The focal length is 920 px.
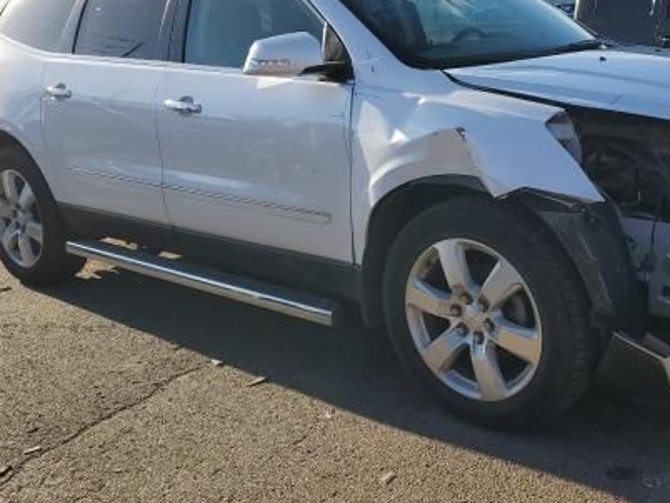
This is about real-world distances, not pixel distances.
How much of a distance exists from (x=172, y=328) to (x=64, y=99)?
1352 mm

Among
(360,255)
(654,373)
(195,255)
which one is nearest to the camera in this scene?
(654,373)

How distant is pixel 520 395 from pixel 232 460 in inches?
42.4

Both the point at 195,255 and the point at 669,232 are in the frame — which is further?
the point at 195,255

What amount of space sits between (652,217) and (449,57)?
109cm

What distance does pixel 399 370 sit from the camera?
4.16 m

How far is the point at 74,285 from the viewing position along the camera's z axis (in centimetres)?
567

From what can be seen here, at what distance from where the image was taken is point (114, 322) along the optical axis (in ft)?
16.4

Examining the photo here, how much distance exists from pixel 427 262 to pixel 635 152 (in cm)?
87

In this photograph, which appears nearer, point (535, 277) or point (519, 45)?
point (535, 277)

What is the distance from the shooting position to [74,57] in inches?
197

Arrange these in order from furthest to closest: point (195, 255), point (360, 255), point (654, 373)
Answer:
point (195, 255), point (360, 255), point (654, 373)

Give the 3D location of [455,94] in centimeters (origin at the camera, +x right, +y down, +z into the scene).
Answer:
(45, -58, 337)

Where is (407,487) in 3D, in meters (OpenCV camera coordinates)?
(0.25, 0.80, 3.17)

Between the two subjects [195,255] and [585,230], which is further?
[195,255]

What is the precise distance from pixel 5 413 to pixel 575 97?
2.63 metres

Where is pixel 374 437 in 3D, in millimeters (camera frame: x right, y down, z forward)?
(152, 707, 3546)

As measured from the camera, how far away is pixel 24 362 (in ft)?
14.8

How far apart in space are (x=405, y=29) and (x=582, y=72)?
0.78 meters

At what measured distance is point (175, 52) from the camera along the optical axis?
4.44 metres

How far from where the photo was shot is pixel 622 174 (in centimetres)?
330

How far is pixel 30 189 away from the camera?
542 cm

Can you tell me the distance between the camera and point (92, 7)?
500 cm
